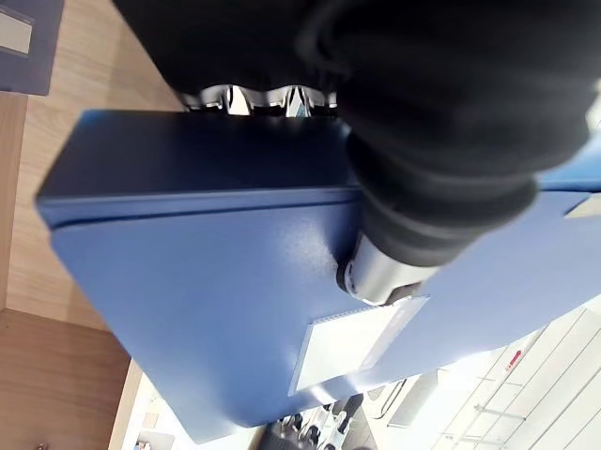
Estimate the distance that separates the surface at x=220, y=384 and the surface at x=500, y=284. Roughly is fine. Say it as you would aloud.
seventeen centimetres
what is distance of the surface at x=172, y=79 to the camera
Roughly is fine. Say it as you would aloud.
seven centimetres
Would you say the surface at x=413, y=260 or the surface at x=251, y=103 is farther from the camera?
the surface at x=251, y=103
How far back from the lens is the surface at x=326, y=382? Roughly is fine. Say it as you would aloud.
twenty-two centimetres
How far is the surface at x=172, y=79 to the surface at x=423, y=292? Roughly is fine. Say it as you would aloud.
fourteen centimetres
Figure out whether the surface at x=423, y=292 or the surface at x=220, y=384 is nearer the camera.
the surface at x=423, y=292
